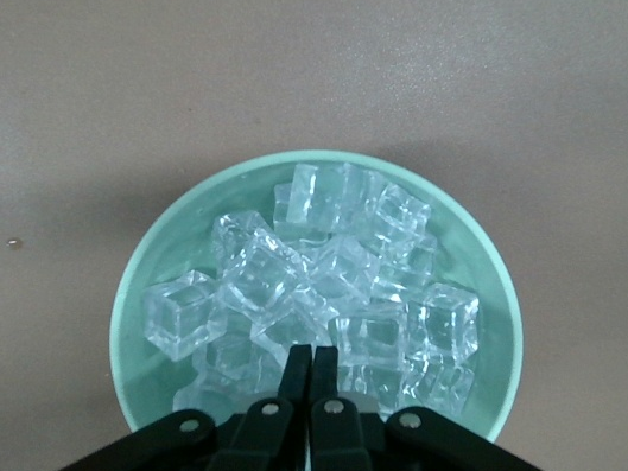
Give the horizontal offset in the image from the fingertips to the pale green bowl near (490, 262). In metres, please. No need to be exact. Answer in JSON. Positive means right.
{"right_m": 0.06}
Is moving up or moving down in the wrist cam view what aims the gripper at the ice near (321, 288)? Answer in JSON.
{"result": "up"}
